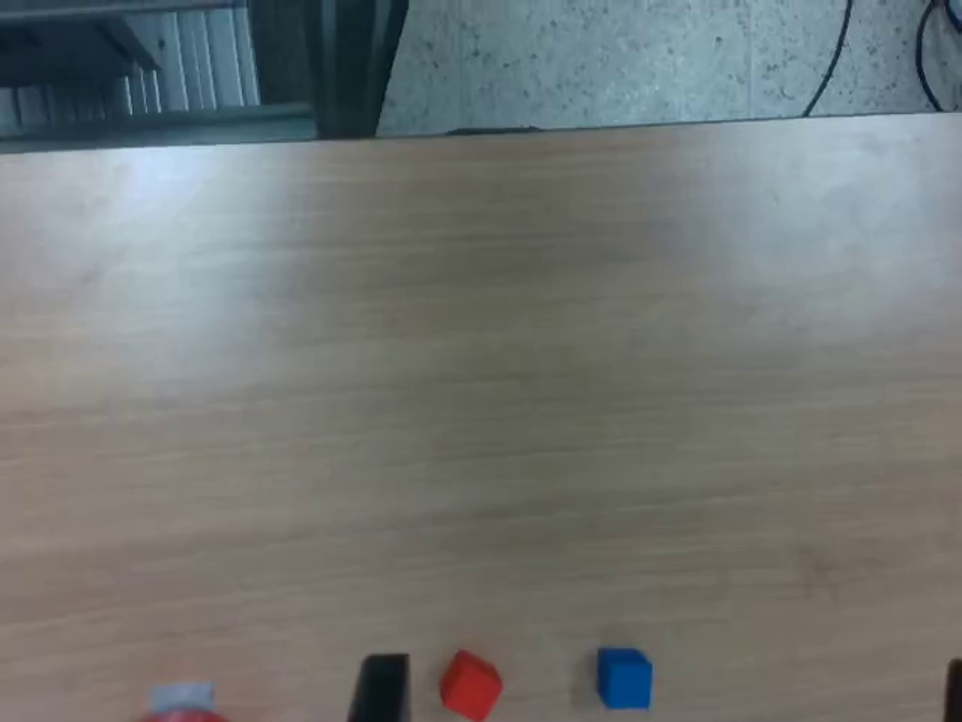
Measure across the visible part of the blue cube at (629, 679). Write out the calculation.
Real span ≈ 3.2 cm
Opposite edges: (597, 679), (653, 679)
Span in pixels = 653 - 597 = 56 px
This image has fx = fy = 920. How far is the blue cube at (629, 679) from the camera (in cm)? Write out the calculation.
Depth = focal length * real span / span in pixels = 920 * 3.2 / 56 = 52.6 cm
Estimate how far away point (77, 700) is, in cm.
50.6
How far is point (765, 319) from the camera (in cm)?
55.0
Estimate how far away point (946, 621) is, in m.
0.585
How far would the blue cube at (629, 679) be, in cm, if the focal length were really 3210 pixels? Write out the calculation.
Depth = focal length * real span / span in pixels = 3210 * 3.2 / 56 = 183.4 cm
